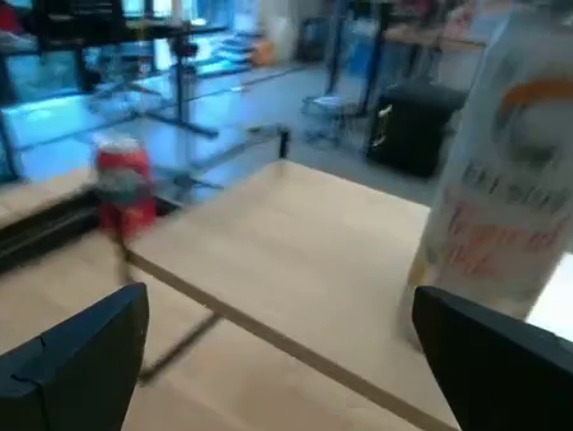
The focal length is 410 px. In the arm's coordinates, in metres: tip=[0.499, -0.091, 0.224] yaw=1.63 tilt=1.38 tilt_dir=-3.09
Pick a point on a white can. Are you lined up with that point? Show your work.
White can: at (506, 179)
Spot straight below the gripper: below the picture
Offset right in the picture ≈ 0.082 m
Offset up in the picture ≈ 0.054 m
Picture right, in the arm's axes = (cos(yaw), sin(yaw)) = (cos(1.63), sin(1.63)) = (-0.059, 0.998)
Picture up, in the arm's axes = (-sin(yaw), cos(yaw)) = (-0.998, -0.059)
Move = offset right × picture right + offset up × picture up = 0.082 × (-0.059, 0.998) + 0.054 × (-0.998, -0.059) = (-0.059, 0.079) m
Goal = tip + move = (0.499, -0.091) + (-0.059, 0.079) = (0.440, -0.012) m
Distance to move = √((-0.059)² + 0.079²) = 0.099 m
Lined up (within 0.02 m)? 0.099 ≥ 0.02, so no
